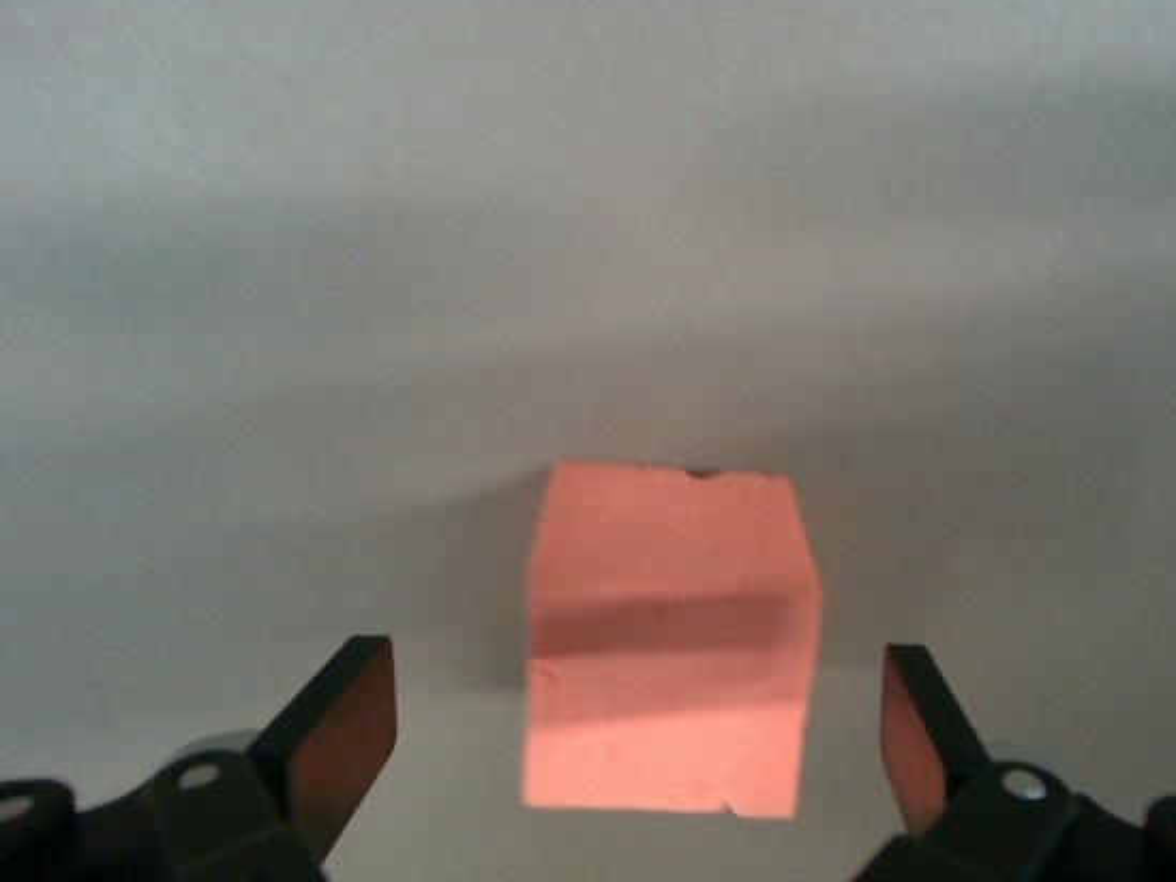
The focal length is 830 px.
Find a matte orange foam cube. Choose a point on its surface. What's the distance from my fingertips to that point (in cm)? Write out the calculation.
Where the fingertips would meet: at (640, 691), depth ≈ 16.4 cm
Matte orange foam cube: at (673, 581), depth ≈ 16.8 cm
Forward = object depth - fingertip depth = 16.8 - 16.4 = 0.4 cm
Right of the fingertips ≈ 0.7 cm
Down from the fingertips ≈ -2.1 cm
Straight-line distance = √(forward² + right² + down²) = √(0.4² + 0.7² + (-2.1)²) = 2.2 cm
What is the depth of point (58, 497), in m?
0.221
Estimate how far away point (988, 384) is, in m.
0.213
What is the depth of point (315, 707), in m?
0.122
